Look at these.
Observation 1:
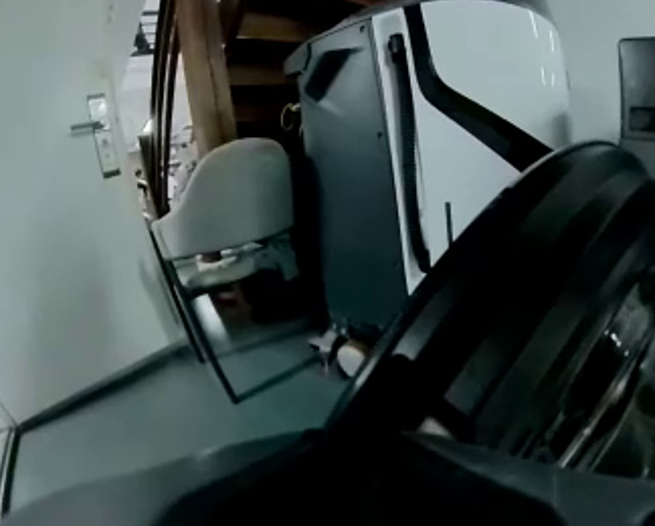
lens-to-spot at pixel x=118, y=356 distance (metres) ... 1.174
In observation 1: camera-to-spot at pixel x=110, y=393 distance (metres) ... 1.109
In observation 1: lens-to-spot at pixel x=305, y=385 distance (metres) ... 1.000
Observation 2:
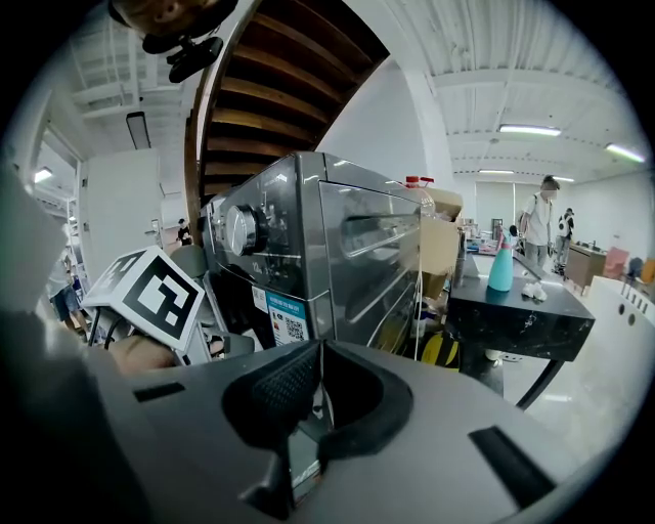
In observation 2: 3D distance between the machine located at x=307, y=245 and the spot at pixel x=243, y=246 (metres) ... 0.082
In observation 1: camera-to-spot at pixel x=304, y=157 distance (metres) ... 0.841
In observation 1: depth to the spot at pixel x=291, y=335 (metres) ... 1.337
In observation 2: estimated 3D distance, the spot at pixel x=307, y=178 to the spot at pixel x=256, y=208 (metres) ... 0.074
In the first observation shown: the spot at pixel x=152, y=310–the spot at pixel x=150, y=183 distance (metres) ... 2.009
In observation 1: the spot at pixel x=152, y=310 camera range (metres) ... 1.261
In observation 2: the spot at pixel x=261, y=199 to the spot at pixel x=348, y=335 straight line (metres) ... 0.188
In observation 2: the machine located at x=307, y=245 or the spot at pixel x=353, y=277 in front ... machine located at x=307, y=245
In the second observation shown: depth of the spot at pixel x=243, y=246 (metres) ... 0.161
